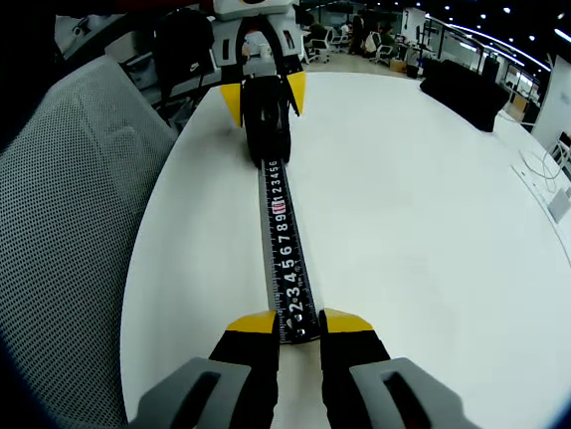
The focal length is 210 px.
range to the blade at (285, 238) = 15.2 centimeters
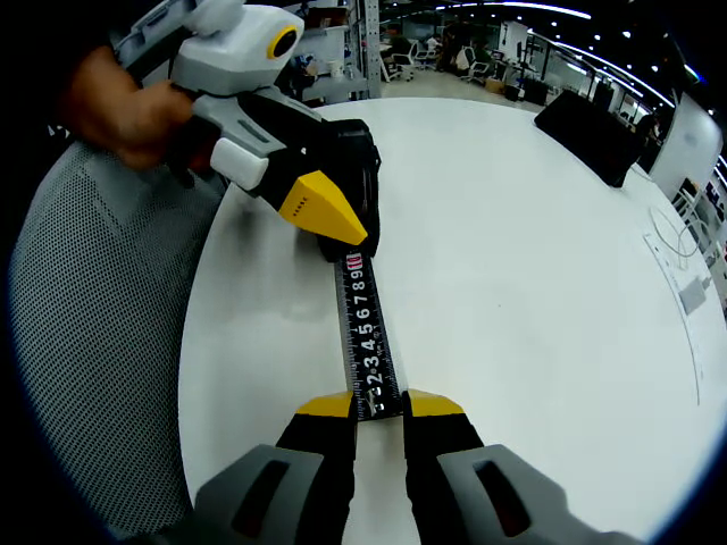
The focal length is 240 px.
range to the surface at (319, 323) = 15.2 centimeters
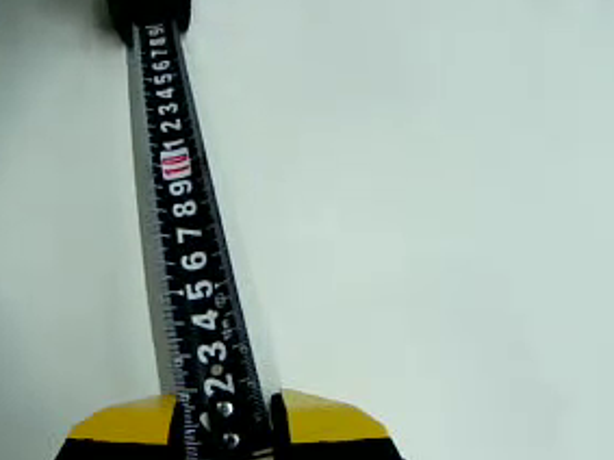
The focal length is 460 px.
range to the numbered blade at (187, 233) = 14.7 centimeters
